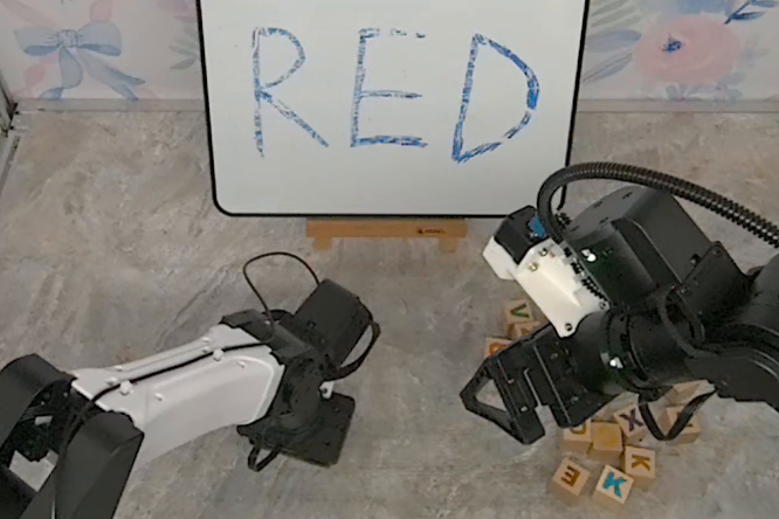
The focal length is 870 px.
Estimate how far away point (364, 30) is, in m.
0.95
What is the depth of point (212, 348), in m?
0.61
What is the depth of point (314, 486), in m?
0.90
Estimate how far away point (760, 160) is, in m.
1.18
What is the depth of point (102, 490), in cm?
46.6
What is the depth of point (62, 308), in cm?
103.1
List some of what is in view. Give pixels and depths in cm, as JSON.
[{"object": "wooden block letter E", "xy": [571, 477], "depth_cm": 87.5}, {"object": "wooden block letter K teal", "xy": [611, 488], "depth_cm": 86.7}]
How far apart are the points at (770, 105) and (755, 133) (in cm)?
8.2
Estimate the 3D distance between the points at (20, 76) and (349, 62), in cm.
54.2
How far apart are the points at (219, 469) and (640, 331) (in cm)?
52.4
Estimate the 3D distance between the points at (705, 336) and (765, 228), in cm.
7.7
